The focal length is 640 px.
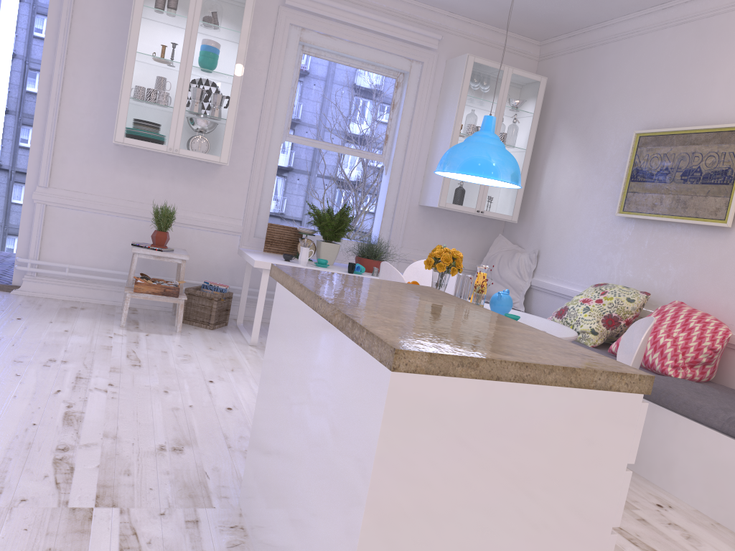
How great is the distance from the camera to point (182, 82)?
15.1 ft

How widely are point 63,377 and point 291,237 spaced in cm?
232

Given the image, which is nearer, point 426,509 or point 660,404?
point 426,509

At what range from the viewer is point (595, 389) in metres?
1.39

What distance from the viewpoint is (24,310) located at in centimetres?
434

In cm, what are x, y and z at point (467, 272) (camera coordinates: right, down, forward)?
(96, -2, 613)

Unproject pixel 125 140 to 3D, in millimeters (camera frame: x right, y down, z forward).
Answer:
(-1730, -961, 4545)

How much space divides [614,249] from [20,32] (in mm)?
6971

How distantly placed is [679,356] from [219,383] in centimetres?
258

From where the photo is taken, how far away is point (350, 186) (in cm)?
742

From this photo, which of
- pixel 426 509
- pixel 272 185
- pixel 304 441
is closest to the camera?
pixel 426 509

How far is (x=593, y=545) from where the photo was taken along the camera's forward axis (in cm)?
147

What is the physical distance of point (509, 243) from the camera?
5.94 metres

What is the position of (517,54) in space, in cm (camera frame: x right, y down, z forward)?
(140, -207, 594)

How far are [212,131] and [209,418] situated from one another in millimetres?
2502

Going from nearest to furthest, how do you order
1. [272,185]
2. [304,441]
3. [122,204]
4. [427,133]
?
[304,441] < [122,204] < [272,185] < [427,133]

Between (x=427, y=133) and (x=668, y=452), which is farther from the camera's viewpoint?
(x=427, y=133)

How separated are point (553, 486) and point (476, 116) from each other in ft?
14.7

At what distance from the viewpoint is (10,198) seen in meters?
7.64

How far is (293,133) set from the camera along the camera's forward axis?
18.0 feet

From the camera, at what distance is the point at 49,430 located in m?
2.54

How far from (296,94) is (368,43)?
2.47 ft

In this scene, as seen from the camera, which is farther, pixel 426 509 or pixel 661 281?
pixel 661 281
